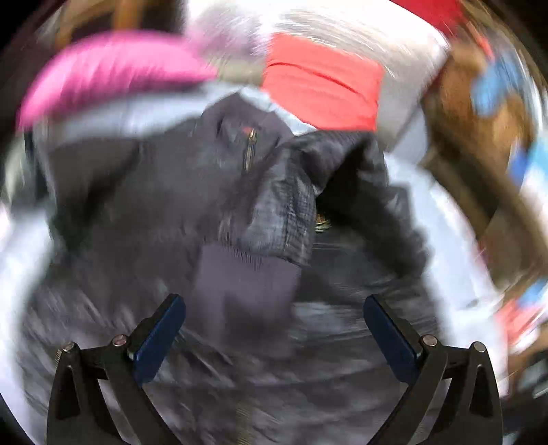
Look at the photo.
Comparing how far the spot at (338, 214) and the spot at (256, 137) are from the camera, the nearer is the spot at (338, 214).
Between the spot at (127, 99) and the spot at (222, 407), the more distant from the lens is the spot at (127, 99).
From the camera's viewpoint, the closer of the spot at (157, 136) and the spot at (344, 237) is the spot at (344, 237).
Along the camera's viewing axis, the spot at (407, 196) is 28.2 centimetres out.
